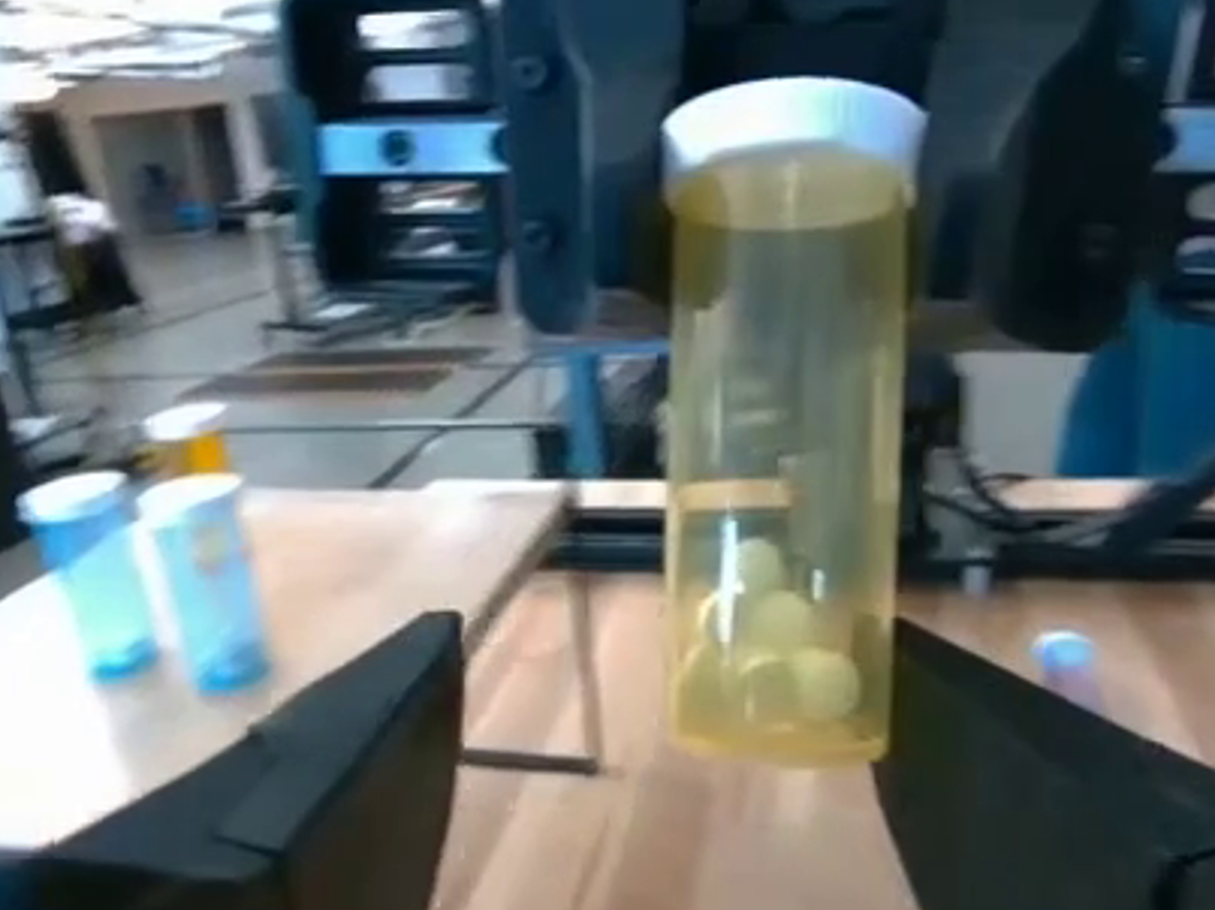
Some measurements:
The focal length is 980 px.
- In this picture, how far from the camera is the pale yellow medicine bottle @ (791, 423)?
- Approximately 0.10 meters.
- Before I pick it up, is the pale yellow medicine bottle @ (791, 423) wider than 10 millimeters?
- Yes.
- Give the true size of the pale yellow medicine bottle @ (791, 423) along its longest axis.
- 0.07 meters or so.
